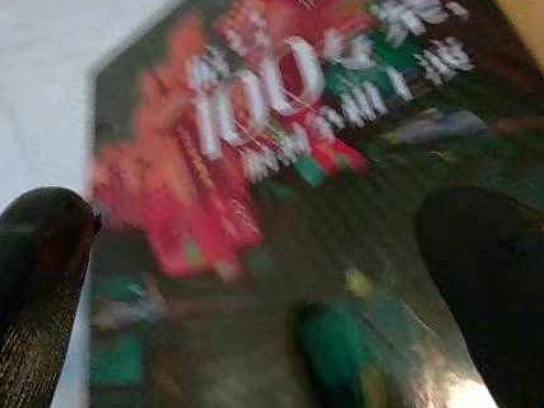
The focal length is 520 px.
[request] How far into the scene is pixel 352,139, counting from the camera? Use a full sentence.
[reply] The camera sees pixel 352,139 at a depth of 13.7 centimetres.
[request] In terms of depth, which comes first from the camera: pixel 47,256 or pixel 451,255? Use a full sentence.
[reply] Of pixel 47,256 and pixel 451,255, the camera is closer to pixel 47,256.
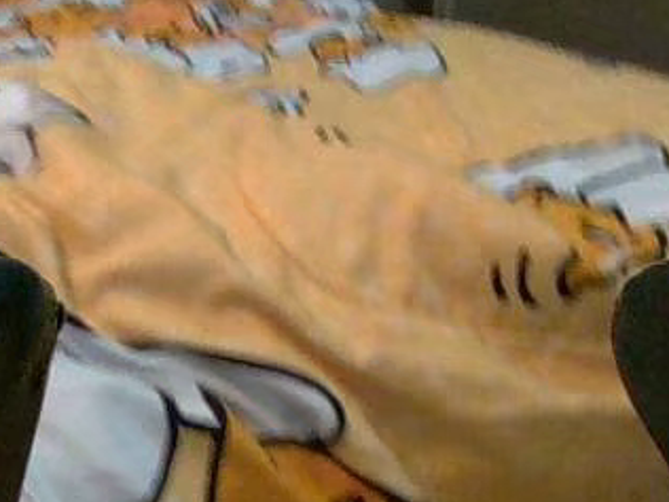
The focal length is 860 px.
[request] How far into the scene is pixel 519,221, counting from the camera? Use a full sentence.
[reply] The camera sees pixel 519,221 at a depth of 45.9 centimetres.
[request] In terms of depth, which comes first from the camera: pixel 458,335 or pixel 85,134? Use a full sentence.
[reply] Of pixel 458,335 and pixel 85,134, the camera is closer to pixel 458,335.
